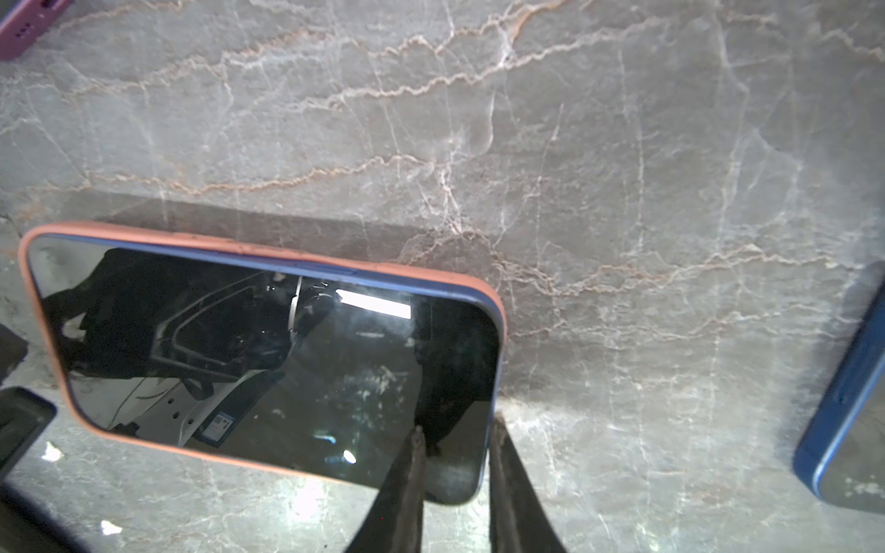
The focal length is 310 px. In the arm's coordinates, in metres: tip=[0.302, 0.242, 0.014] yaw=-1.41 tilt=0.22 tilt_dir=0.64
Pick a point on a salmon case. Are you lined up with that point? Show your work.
Salmon case: at (240, 247)
Where the gripper would land: (453, 420)
Error right in the picture: about -0.070 m
Error up in the picture: about 0.052 m
Picture right, in the arm's axes = (cos(yaw), sin(yaw)) = (cos(-1.41), sin(-1.41)) = (0.160, -0.987)
Picture up, in the arm's axes = (-sin(yaw), cos(yaw)) = (0.987, 0.160)
Move = error right * picture right + error up * picture up = -0.070 * (0.160, -0.987) + 0.052 * (0.987, 0.160) = (0.040, 0.077) m
New position = tip + move = (0.302, 0.242) + (0.040, 0.077) = (0.342, 0.319) m
Length of the move = sqrt(0.040^2 + 0.077^2) = 0.087 m
Lined up (within 0.02 m)? 0.087 >= 0.02, so no
